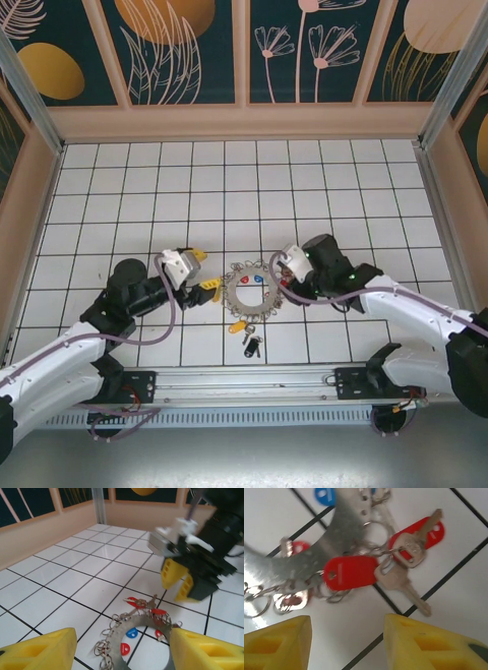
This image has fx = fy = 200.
Is the silver key at (403, 582) leftward or rightward of the gripper?
[a] left
[b] right
[b]

How far does the arm still need to advance before the fingertips are even with the silver key at (403, 582)?
[a] 5 cm
[b] 8 cm
[a]

